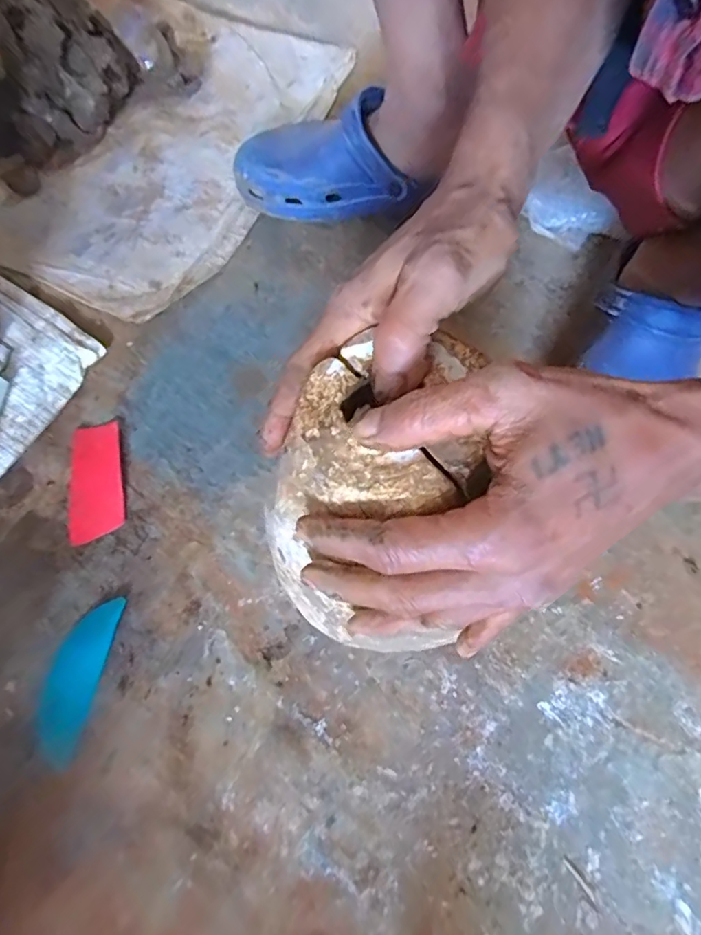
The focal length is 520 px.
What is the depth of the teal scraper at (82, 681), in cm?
40.7
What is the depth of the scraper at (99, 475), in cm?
46.3
